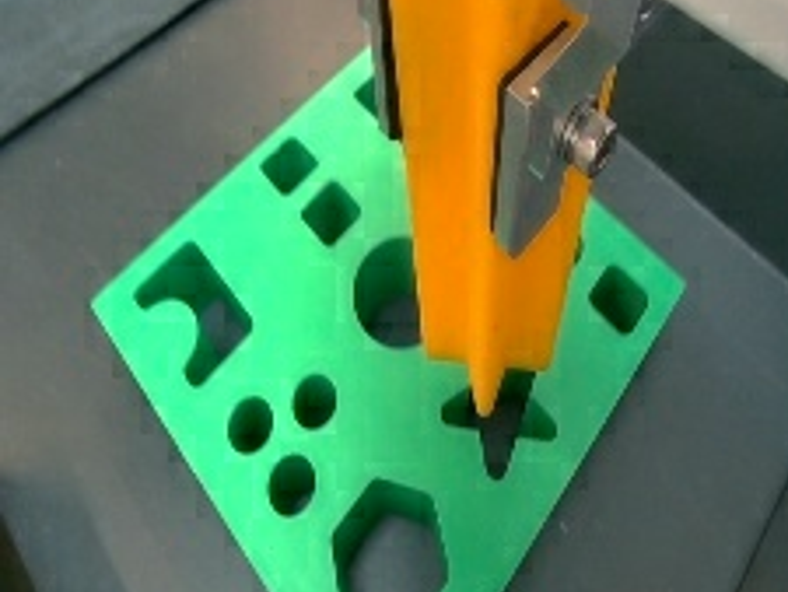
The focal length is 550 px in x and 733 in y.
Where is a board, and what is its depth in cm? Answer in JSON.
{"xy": [250, 345], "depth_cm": 28.1}
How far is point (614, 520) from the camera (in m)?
0.30
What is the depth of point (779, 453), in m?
0.31
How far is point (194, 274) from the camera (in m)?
0.32
